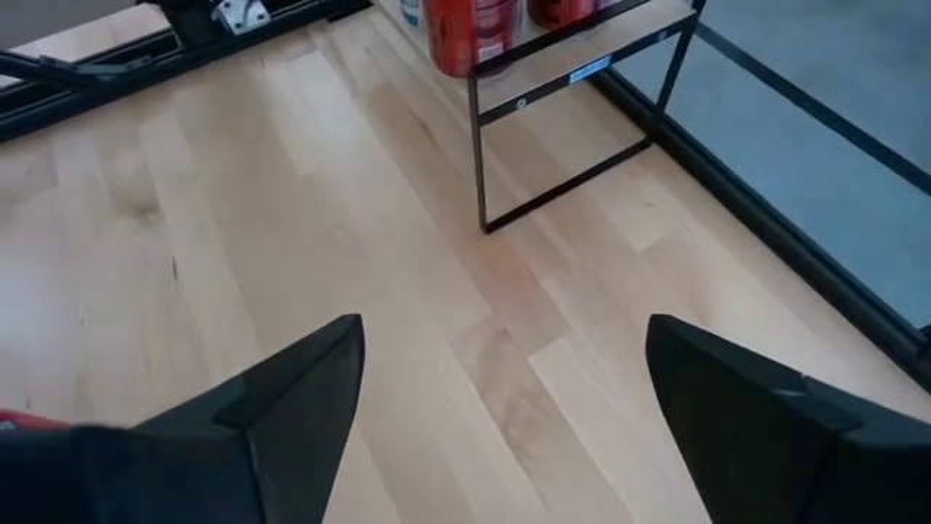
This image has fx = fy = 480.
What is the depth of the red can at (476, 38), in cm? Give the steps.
True size ≈ 5.6 cm
Opposite edges: (429, 38), (514, 38)
Size in the image = 514 - 429 = 85 px
Distance from the camera = focal length × true size / size in the image = 480 × 5.6 / 85 = 31.6 cm
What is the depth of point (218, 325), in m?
0.420
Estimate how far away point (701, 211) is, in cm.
44.3
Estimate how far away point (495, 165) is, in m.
0.487
